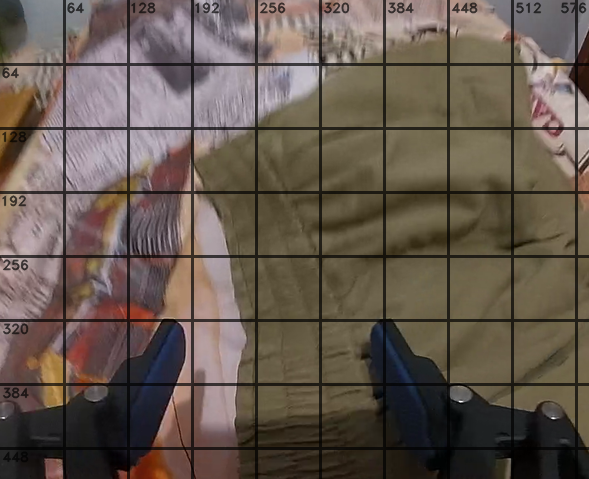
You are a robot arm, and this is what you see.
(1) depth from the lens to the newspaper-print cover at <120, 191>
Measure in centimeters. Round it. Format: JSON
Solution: {"result_cm": 30}
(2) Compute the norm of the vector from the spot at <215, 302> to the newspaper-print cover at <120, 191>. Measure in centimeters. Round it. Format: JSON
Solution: {"result_cm": 17}
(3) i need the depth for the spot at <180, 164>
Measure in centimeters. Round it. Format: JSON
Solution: {"result_cm": 32}
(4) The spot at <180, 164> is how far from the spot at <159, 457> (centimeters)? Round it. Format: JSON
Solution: {"result_cm": 27}
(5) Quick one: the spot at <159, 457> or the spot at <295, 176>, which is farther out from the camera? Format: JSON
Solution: {"result": "spot at <295, 176>"}
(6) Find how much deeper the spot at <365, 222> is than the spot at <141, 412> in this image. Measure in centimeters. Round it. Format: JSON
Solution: {"result_cm": 11}
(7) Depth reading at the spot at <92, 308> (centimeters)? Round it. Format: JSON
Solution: {"result_cm": 22}
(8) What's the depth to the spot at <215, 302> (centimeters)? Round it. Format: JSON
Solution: {"result_cm": 21}
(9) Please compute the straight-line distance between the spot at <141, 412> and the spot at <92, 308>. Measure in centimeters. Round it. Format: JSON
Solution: {"result_cm": 18}
